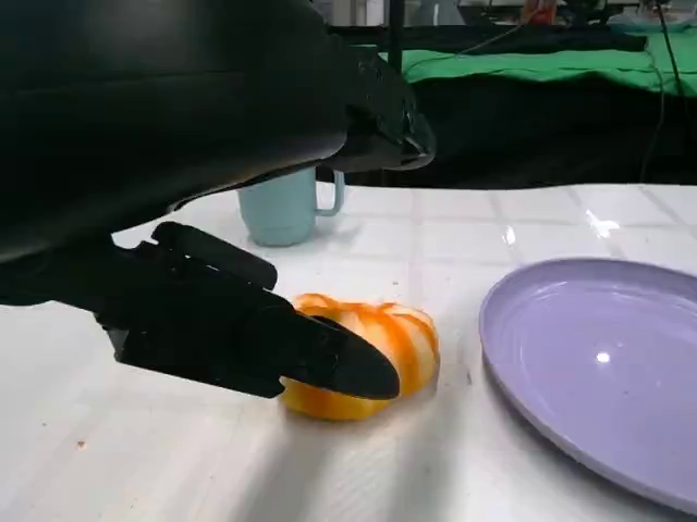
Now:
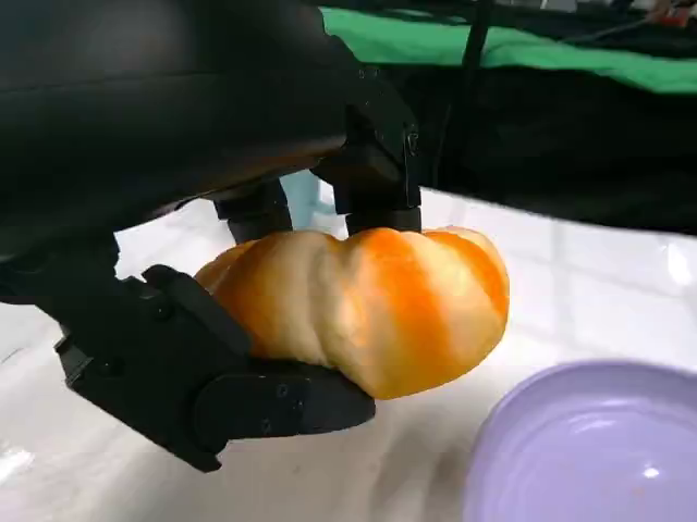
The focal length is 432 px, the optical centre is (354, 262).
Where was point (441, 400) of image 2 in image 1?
[448, 315]
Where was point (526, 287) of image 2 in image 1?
[482, 239]
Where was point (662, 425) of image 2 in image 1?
[587, 292]
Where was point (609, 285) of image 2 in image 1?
[539, 226]
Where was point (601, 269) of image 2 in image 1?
[531, 217]
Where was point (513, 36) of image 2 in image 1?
[422, 55]
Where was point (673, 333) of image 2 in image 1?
[587, 246]
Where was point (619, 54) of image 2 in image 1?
[506, 56]
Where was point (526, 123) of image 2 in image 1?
[448, 123]
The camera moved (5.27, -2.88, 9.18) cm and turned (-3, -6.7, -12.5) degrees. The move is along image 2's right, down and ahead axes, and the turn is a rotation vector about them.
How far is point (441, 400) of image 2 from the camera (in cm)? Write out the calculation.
Same point in image 1: (448, 315)
Lens distortion: small
Without the rotation = (448, 315) rotated by (3, 6.7, 12.5) degrees = (490, 319)
Disparity in y = 319 - 400 = -81 px
Pixels from centre = 319 - 262 = 57 px
Depth = (focal length · move down - pixels from centre · move ahead) / disparity = (432 · (-2.88) - 57 · 9.18) / (-81) = (-1244.16 - 523.26) / (-81) = -1767.42 / (-81) = 21.8 cm
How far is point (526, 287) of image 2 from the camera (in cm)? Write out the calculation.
Same point in image 1: (482, 239)
Lens distortion: small
Without the rotation = (482, 239) rotated by (3, 6.7, 12.5) degrees = (544, 250)
Disparity in y = 250 - 287 = -37 px
Pixels from centre = 250 - 262 = -12 px
Depth = (focal length · move down - pixels from centre · move ahead) / disparity = (432 · (-2.88) - (-12) · 9.18) / (-37) = (-1244.16 - (-110.16)) / (-37) = -1134 / (-37) = 30.6 cm
